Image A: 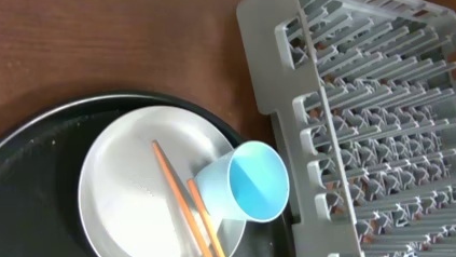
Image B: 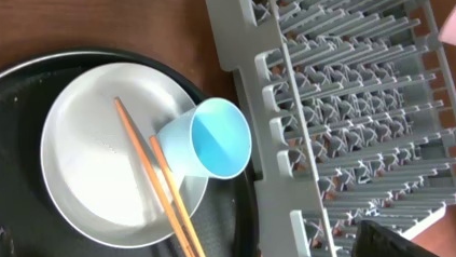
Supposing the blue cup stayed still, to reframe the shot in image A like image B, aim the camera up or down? down
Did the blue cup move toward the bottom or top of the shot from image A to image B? top
